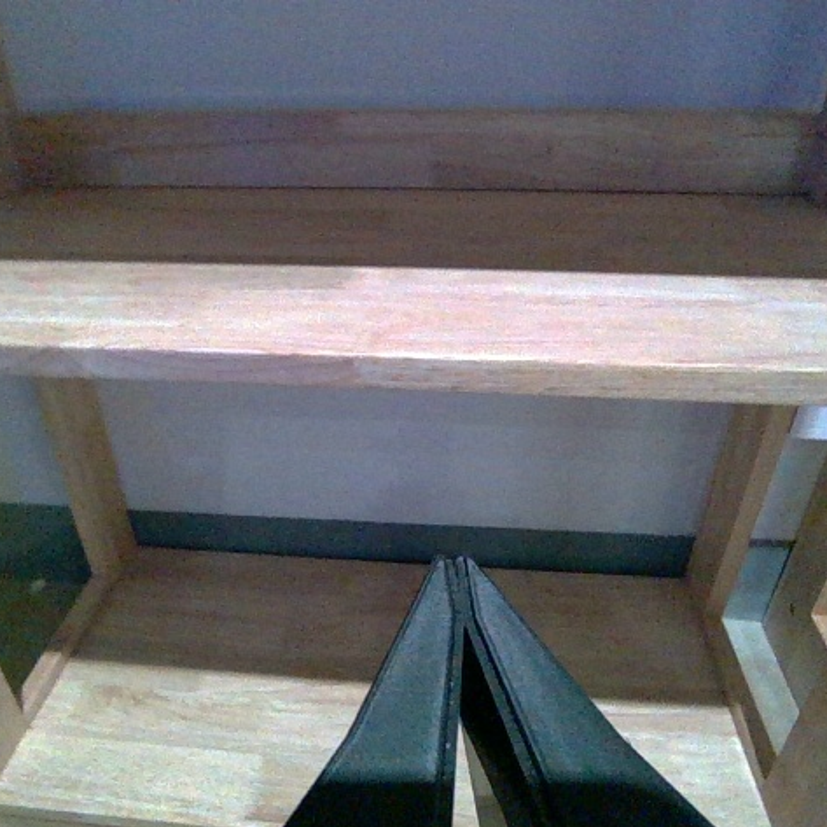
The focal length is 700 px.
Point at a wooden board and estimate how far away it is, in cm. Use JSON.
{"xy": [423, 149], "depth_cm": 50.7}
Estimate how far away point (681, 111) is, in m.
0.50
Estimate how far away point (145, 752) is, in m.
0.58
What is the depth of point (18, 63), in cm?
53.5
